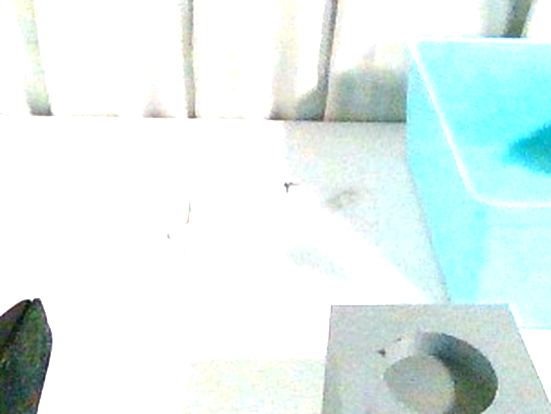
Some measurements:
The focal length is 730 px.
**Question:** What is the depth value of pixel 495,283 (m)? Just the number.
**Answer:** 0.434

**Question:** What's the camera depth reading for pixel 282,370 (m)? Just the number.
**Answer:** 0.434

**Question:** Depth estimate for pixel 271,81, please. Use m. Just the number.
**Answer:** 0.650

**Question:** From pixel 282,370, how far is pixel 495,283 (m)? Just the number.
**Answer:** 0.135

